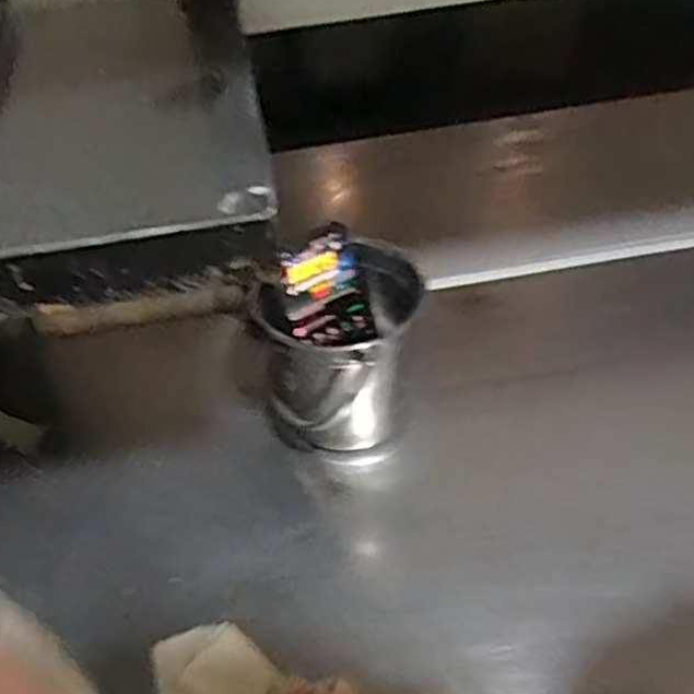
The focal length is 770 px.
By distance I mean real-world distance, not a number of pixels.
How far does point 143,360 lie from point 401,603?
0.291 m

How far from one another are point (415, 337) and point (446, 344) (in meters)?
0.037

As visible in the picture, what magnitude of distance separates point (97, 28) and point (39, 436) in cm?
32.1

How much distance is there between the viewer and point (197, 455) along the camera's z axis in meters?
0.629

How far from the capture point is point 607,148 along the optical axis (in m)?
1.161

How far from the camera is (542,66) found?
31.64 inches

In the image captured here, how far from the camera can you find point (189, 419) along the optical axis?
2.161 feet

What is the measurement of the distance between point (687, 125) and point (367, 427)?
784mm

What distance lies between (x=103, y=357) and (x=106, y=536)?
144mm

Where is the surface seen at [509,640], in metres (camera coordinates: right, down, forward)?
(0.113, 0.205, 0.520)

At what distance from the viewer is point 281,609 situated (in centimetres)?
54.8

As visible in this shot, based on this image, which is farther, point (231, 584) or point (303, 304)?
point (303, 304)

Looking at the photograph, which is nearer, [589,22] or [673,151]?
[589,22]

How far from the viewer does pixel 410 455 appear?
641 millimetres

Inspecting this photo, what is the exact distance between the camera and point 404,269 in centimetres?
65.2

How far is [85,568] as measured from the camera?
0.591m

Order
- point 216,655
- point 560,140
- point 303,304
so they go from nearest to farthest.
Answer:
point 216,655 → point 303,304 → point 560,140

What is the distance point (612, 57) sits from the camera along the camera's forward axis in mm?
789

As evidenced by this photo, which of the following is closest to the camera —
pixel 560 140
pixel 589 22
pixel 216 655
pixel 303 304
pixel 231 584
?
pixel 216 655

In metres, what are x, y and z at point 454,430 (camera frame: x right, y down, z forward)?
(0.093, 0.073, 0.668)

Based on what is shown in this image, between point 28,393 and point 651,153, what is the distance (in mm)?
977

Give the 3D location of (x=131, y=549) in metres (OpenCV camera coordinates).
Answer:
(-0.169, 0.159, 0.590)
